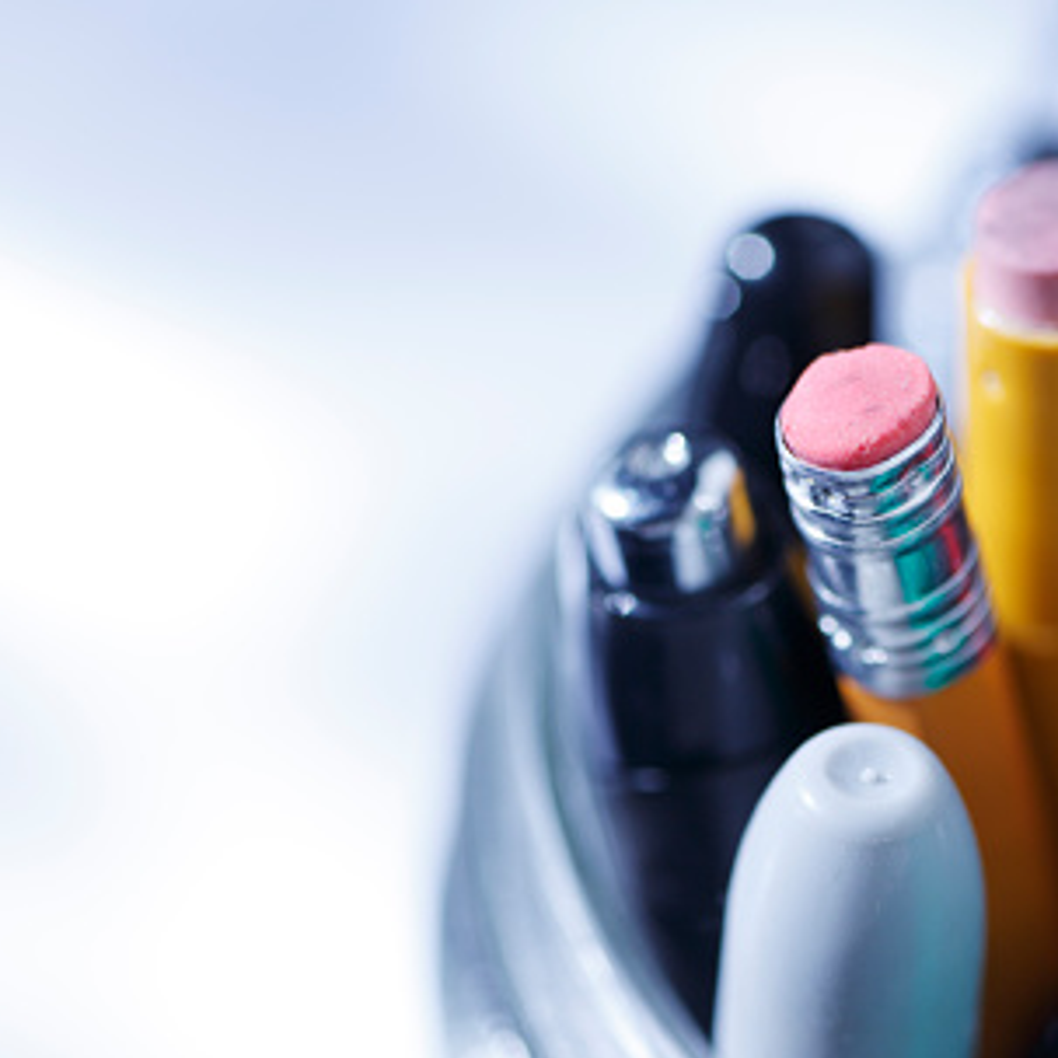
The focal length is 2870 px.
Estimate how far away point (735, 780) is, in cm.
13.4
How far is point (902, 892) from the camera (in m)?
0.121
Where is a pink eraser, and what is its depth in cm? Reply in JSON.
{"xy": [1056, 246], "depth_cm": 13.3}
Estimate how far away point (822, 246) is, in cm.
14.5
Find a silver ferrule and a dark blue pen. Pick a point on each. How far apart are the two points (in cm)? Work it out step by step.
Silver ferrule: pixel (892, 567), depth ~ 12.3 cm
Dark blue pen: pixel (693, 682), depth ~ 13.1 cm
Difference in the image plane ~ 1.0 cm
Depth difference = 13.1 - 12.3 = 0.8 cm
Straight-line distance = sqrt(difference in the image plane**2 + depth difference**2) = sqrt(1.0**2 + 0.8**2) = 1.3 cm
